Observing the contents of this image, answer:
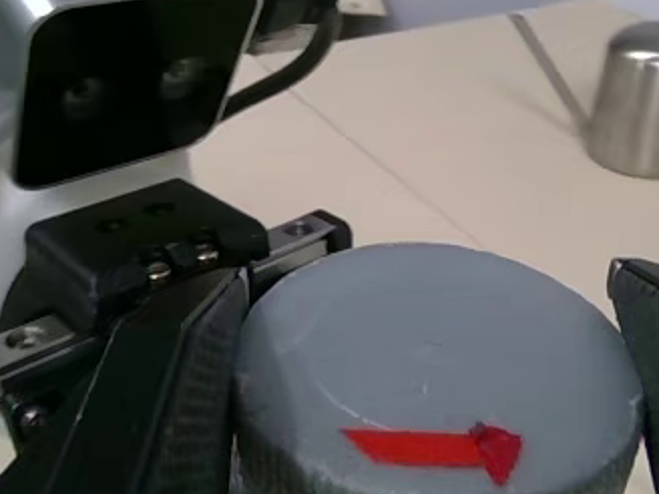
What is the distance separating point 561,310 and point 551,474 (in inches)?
1.11

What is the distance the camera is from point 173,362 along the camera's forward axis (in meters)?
0.07

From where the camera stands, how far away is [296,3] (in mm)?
159

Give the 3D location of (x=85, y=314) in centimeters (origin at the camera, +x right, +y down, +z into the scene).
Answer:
(-4.1, 1.1, 13.5)

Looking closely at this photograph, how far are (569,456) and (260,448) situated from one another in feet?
0.10

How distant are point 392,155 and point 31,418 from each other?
0.45m

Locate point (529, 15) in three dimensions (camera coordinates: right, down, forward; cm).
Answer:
(20.6, -24.0, 81.4)

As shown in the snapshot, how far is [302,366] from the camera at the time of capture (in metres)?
0.09

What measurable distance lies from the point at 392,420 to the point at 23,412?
2.87 inches

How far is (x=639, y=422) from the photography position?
85 millimetres

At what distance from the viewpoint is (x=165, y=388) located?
7.2 centimetres

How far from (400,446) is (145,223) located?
8.4 centimetres

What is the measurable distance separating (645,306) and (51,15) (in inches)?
3.37

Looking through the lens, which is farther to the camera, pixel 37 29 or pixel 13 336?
pixel 13 336

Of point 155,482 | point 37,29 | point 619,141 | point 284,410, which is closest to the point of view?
point 155,482

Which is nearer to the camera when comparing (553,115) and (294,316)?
(294,316)

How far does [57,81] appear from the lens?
0.394 feet

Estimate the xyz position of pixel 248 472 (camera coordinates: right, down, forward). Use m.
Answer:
(-0.009, 0.025, 0.089)

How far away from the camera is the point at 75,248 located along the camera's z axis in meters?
0.14

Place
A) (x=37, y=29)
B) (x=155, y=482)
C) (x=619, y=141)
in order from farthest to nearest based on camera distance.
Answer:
(x=619, y=141) > (x=37, y=29) > (x=155, y=482)

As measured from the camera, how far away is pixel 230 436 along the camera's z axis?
90mm

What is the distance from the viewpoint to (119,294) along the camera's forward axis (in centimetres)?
13.4
